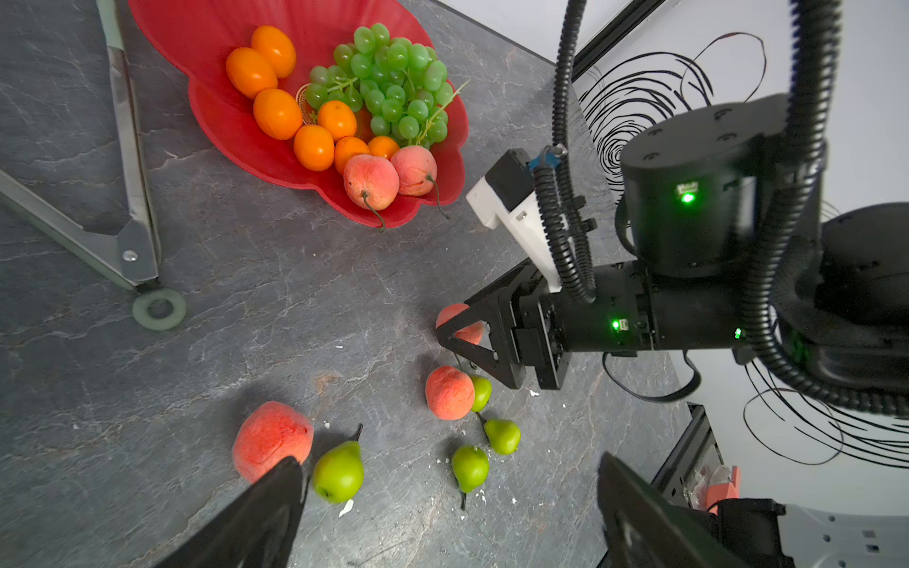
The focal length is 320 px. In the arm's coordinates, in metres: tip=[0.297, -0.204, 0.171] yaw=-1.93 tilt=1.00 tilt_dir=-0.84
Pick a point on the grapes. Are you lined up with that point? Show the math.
Grapes: pixel (388, 83)
Going straight down, the gripper lands at: (306, 445)
Error right in the picture ~ 0.018 m
Error up in the picture ~ 0.292 m
Picture right, in the arm's axes = (cos(yaw), sin(yaw)) = (cos(-1.93), sin(-1.93)) = (-0.352, -0.936)
Picture up, in the arm's axes = (-sin(yaw), cos(yaw)) = (0.936, -0.352)
Move = error right * picture right + error up * picture up = 0.018 * (-0.352, -0.936) + 0.292 * (0.936, -0.352) = (0.267, -0.120) m
Target = tip + move = (0.297, -0.204) + (0.267, -0.120) = (0.564, -0.324) m
Distance to move = sqrt(0.267**2 + (-0.120)**2) = 0.293 m
Lined up (within 0.02 m)? 0.293 >= 0.02, so no
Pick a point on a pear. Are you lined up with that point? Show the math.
Pear: pixel (481, 392)
Going straight down, the gripper lands at: (306, 445)
Error right in the picture ~ 0.136 m
Error up in the picture ~ 0.036 m
Picture right, in the arm's axes = (cos(yaw), sin(yaw)) = (cos(-1.93), sin(-1.93)) = (-0.352, -0.936)
Picture up, in the arm's axes = (-sin(yaw), cos(yaw)) = (0.936, -0.352)
Move = error right * picture right + error up * picture up = 0.136 * (-0.352, -0.936) + 0.036 * (0.936, -0.352) = (-0.014, -0.140) m
Target = tip + move = (0.297, -0.204) + (-0.014, -0.140) = (0.283, -0.344) m
Distance to move = sqrt((-0.014)**2 + (-0.140)**2) = 0.141 m
Lined up (within 0.02 m)? 0.141 >= 0.02, so no
